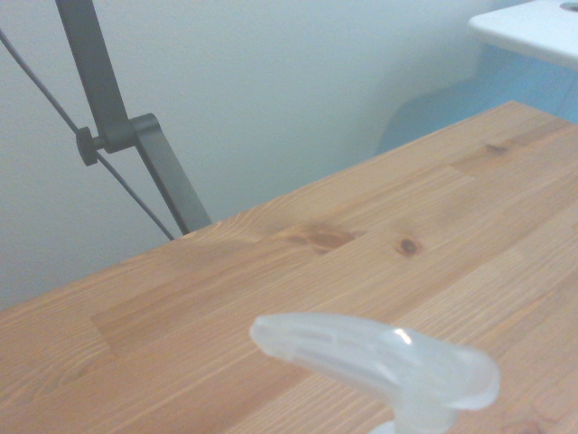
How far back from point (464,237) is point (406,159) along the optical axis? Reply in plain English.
Depth difference is 11.0 cm.

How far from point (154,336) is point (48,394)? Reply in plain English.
I get 6.9 cm.

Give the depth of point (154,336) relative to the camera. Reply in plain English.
Approximately 35.5 cm.

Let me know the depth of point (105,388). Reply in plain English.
Roughly 32.2 cm.

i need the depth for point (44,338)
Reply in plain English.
It's about 35.5 cm away.

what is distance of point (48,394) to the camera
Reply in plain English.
Around 31.9 cm.

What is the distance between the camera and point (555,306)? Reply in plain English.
About 37.7 cm.

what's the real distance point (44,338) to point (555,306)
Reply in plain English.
Close to 34.0 cm.

